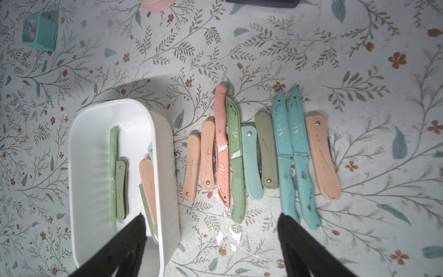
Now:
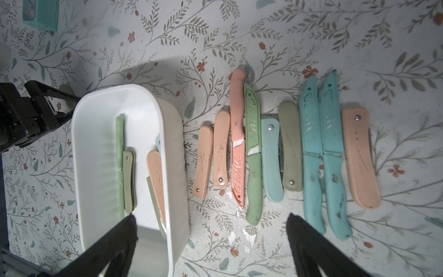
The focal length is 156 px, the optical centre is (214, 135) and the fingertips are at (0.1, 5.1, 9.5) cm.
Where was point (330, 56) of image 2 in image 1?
[294, 74]
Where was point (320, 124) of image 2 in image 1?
[289, 130]
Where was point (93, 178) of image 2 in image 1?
[86, 187]
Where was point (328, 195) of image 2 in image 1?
[299, 190]
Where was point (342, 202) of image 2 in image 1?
[311, 195]
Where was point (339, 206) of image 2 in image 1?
[309, 199]
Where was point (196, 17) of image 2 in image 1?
[184, 42]
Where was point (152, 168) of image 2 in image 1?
[144, 175]
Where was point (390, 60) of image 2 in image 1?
[338, 77]
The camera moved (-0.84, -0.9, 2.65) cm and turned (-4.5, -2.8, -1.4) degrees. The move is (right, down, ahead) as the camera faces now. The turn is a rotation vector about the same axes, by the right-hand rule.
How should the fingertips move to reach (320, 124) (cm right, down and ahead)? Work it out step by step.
Same point in image 1: (289, 130)
Lens distortion: small
With the camera's turn undone = (289, 130) rotated by (4.5, 2.8, 1.4) degrees = (299, 119)
Shift in x = 299 - 320 = -21 px
Pixels from centre = 299 - 214 = 85 px
Depth = (focal length * move right - pixels from centre * move ahead) / shift = (156 * (-0.84) - 85 * 2.65) / (-21) = (-131.04 - 225.25) / (-21) = -356.29 / (-21) = 17.0 cm
Right of the camera = (x - centre x) * depth / focal length = (320 - 214) * 17.0 / 156 = 11.6 cm
Down from the camera = (y - centre y) * depth / focal length = (124 - 135) * 17.0 / 156 = -1.2 cm
From the fingertips = (right, down, depth) - fingertips = (11.6, -1.2, 17.0) - (0.1, 5.1, 9.5) = (11.5, -6.3, 7.5) cm
Between the fingers? no
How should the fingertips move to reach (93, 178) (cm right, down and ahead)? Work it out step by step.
Same point in image 1: (86, 187)
Lens distortion: small
With the camera's turn undone = (86, 187) rotated by (4.5, 2.8, 1.4) degrees = (100, 169)
Shift in y = 169 - 178 = -9 px, too small to triangulate
Estimated depth ~ 24.7 cm
Right of the camera ~ -19.3 cm
Down from the camera ~ 6.3 cm
From the fingertips = (right, down, depth) - fingertips = (-19.3, 6.3, 24.7) - (0.1, 5.1, 9.5) = (-19.4, 1.2, 15.2) cm
Between the fingers? no
